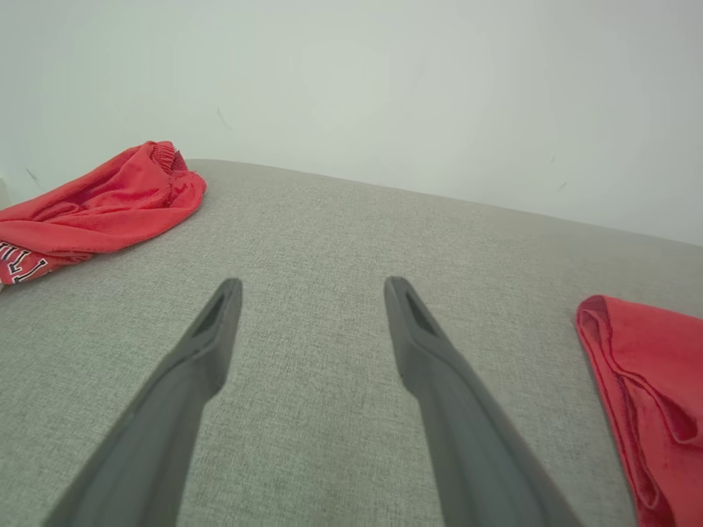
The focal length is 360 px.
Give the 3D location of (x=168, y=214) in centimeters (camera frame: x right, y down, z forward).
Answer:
(-16.4, -4.5, 30.5)

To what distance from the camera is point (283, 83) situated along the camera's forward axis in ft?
1.874

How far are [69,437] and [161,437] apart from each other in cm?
15.6

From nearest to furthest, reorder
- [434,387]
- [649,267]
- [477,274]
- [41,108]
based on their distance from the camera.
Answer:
[434,387] < [477,274] < [649,267] < [41,108]

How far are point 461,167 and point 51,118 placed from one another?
0.777 m

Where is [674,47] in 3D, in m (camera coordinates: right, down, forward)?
(0.432, -0.289, 0.510)

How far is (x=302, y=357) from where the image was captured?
0.211m

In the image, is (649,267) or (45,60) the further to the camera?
(45,60)

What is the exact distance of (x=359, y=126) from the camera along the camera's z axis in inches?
23.40

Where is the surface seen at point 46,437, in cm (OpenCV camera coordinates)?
(-15.3, 8.8, 15.5)

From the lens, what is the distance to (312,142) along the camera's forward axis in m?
0.612

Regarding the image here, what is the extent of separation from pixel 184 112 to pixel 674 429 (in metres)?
0.715

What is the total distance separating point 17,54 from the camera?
1.903ft

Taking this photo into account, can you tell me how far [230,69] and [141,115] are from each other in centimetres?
19.6

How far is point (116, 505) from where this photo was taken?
47mm

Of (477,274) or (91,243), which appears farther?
(477,274)

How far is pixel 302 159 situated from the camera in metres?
0.627

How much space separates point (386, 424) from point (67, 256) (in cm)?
25.5

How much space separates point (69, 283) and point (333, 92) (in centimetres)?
47.6

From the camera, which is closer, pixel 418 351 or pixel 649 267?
pixel 418 351

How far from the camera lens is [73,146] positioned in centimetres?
65.6

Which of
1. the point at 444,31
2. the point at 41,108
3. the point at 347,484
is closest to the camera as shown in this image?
the point at 347,484

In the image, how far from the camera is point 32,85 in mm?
604
